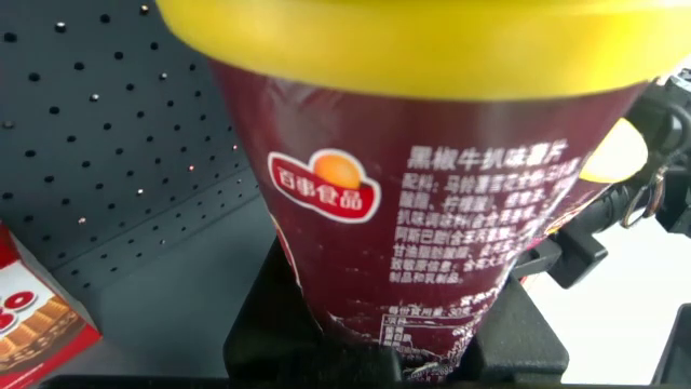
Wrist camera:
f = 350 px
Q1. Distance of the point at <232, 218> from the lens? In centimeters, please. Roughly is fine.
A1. 41

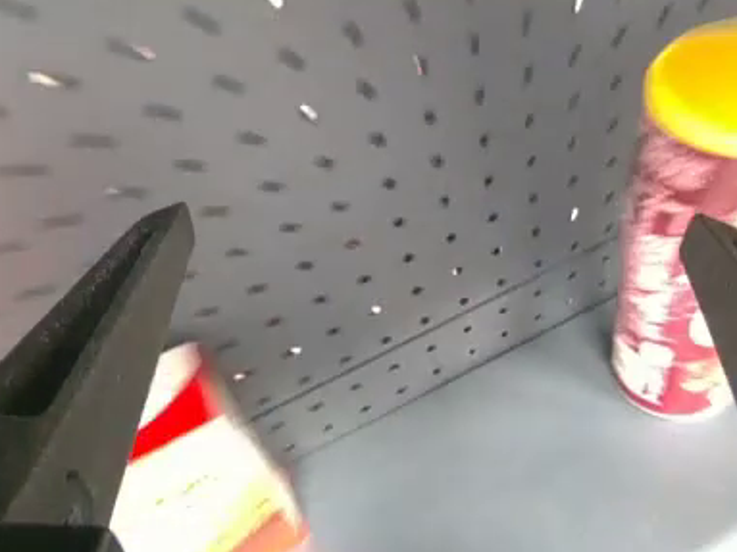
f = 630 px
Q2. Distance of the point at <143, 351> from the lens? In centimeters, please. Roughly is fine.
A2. 11

